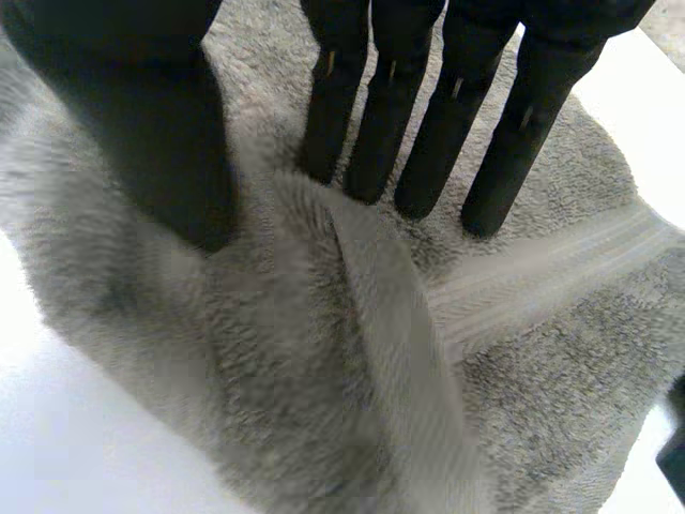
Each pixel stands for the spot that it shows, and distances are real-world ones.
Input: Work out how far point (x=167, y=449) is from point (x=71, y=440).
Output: 0.9 inches
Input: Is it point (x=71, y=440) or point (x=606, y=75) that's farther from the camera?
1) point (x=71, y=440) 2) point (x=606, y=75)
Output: 2) point (x=606, y=75)
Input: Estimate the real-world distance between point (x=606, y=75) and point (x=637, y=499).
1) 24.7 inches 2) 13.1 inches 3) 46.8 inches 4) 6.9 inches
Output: 2) 13.1 inches
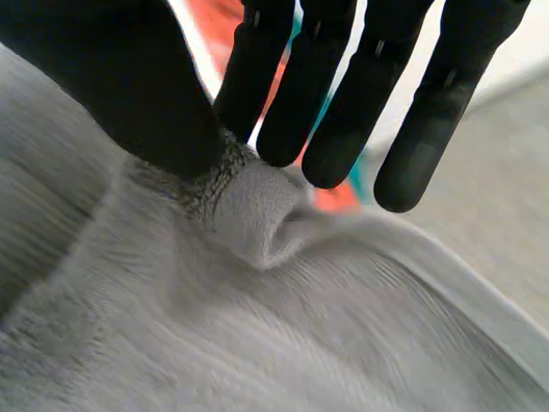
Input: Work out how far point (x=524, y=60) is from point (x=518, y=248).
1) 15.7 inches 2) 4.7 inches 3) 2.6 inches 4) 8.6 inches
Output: 1) 15.7 inches
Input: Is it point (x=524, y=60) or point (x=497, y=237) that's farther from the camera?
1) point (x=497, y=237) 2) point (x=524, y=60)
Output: 2) point (x=524, y=60)
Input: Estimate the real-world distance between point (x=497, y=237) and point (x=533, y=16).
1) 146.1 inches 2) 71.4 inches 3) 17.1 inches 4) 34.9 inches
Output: 3) 17.1 inches
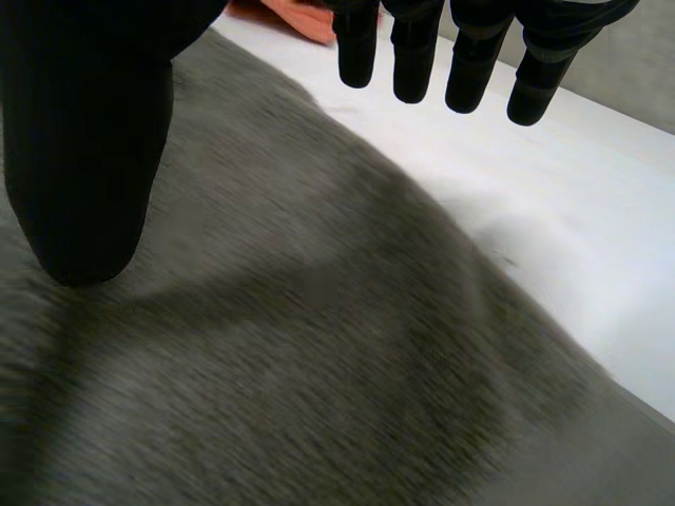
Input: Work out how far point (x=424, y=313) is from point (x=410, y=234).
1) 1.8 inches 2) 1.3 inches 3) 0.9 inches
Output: 1) 1.8 inches
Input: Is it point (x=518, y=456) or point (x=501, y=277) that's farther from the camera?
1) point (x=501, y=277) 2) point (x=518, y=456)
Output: 1) point (x=501, y=277)
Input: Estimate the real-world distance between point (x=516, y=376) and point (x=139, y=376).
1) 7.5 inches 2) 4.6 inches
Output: 2) 4.6 inches
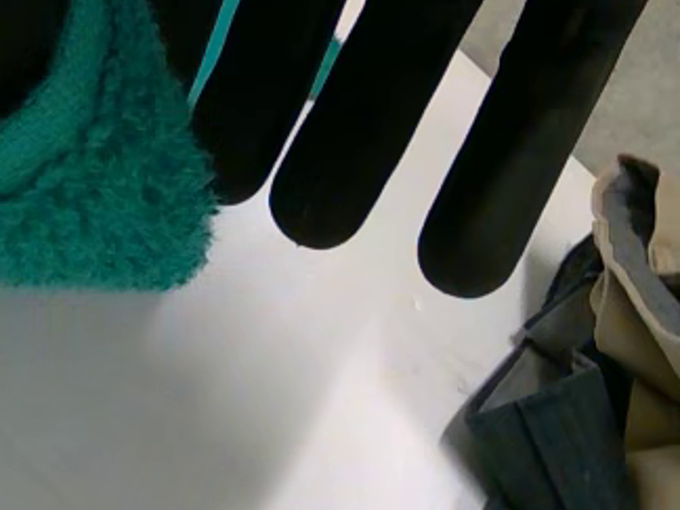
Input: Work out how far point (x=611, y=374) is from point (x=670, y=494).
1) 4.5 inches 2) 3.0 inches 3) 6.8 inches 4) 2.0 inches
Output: 4) 2.0 inches
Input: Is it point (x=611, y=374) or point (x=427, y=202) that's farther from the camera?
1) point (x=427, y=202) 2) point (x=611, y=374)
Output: 1) point (x=427, y=202)
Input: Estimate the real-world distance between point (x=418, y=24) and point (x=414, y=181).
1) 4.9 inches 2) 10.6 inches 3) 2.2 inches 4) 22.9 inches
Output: 2) 10.6 inches
